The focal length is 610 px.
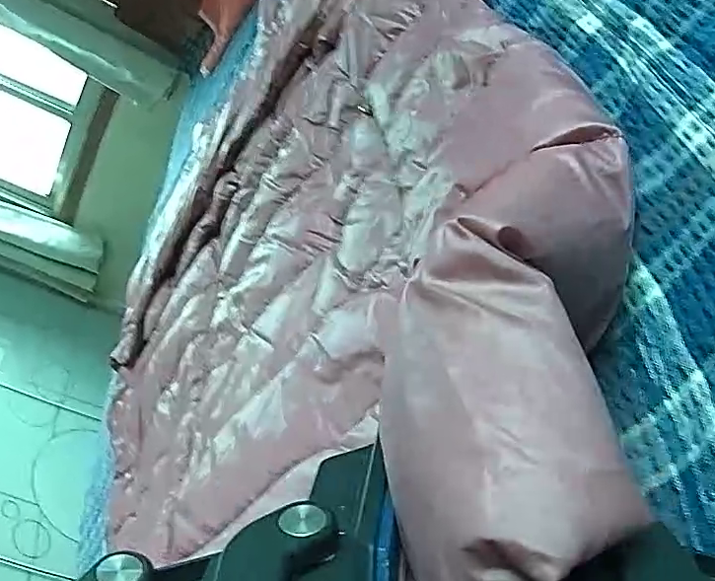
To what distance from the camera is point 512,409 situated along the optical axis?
82 millimetres

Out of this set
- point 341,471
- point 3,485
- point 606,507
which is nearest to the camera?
point 606,507

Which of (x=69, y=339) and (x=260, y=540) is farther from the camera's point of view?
(x=69, y=339)

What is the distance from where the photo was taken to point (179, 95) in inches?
84.81

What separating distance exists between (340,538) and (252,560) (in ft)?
0.045

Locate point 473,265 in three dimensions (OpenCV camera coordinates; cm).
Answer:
(1.9, -0.4, 9.9)

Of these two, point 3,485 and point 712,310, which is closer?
point 712,310

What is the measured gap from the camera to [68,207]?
255.6 cm

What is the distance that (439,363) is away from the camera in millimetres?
91

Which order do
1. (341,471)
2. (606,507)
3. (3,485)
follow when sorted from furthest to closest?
(3,485), (341,471), (606,507)

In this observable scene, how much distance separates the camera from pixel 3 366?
2.307 meters

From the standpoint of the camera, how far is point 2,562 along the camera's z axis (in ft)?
5.883

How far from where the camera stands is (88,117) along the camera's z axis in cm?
232.2

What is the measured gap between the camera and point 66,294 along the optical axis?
272.5 centimetres

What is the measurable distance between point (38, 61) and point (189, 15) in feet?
2.667

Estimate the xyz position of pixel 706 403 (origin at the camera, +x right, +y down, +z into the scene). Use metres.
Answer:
(0.065, 0.023, 0.099)

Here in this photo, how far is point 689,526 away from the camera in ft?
0.307

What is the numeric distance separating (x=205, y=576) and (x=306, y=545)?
0.051ft

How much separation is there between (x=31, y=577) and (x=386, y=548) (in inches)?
93.42

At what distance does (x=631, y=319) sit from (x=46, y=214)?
9.820 feet

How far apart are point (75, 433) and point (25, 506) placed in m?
0.422

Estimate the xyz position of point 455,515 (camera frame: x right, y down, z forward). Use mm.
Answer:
(12, 30, 76)

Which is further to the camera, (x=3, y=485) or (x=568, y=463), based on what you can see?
(x=3, y=485)
